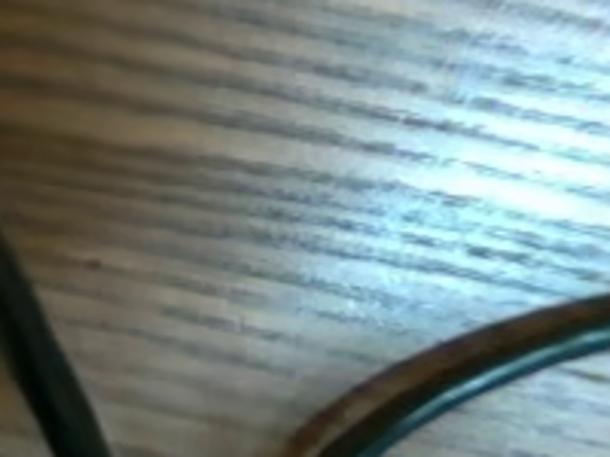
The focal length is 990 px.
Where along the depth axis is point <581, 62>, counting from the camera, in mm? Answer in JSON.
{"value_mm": 115}
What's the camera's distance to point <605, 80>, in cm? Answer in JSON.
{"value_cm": 12}
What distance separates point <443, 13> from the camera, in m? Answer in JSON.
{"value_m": 0.11}
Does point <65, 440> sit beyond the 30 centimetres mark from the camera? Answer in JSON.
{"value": false}
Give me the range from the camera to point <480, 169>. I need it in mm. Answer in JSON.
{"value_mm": 115}
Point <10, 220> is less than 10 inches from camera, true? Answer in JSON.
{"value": true}
